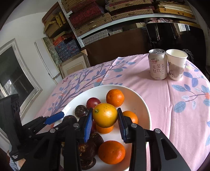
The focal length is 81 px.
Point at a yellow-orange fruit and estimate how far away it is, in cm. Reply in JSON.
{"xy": [105, 115], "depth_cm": 9.9}
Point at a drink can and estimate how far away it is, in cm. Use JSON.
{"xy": [158, 64], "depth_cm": 19.0}
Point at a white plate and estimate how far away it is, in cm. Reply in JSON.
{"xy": [138, 99], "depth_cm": 17.0}
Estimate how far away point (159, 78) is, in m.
0.215
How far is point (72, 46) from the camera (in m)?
1.134
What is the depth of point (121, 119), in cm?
8.8
